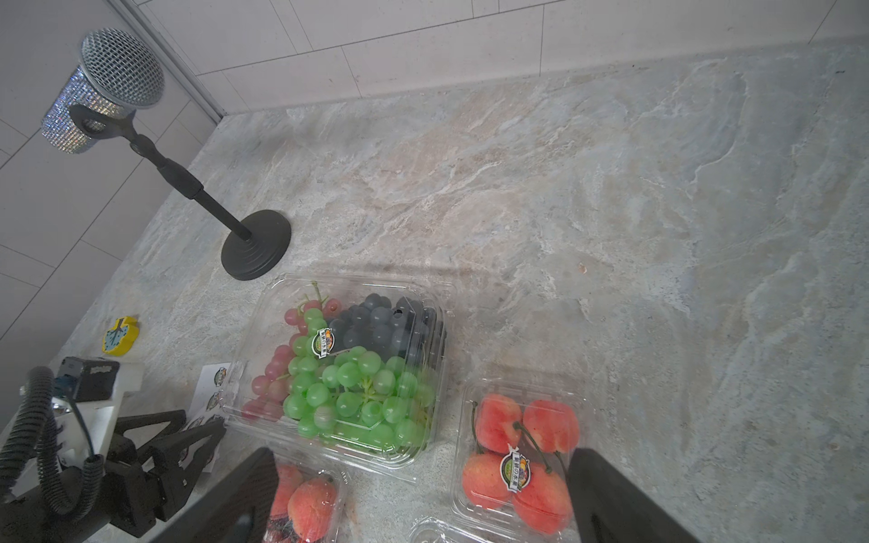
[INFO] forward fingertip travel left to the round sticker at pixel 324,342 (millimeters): 152
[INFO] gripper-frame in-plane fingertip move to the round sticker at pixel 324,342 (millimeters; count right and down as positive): [-85, 68]
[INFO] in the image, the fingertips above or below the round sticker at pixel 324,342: below
